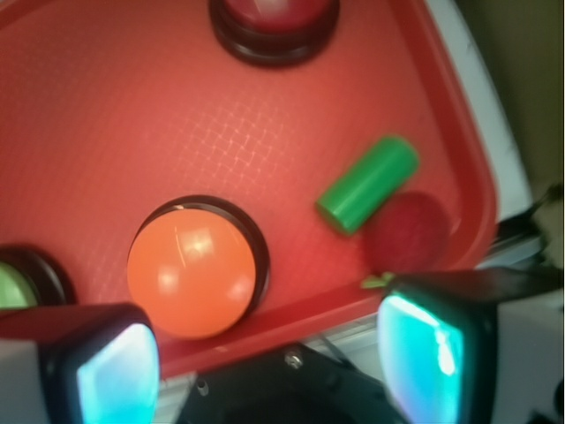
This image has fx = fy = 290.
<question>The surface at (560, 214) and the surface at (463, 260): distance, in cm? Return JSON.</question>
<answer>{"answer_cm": 8.2}</answer>
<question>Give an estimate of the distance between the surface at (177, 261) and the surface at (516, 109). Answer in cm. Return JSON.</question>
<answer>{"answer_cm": 25.6}</answer>
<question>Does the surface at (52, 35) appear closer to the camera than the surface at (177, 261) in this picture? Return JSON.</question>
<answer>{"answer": false}</answer>
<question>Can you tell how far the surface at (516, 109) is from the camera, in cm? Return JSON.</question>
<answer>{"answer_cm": 19.6}</answer>
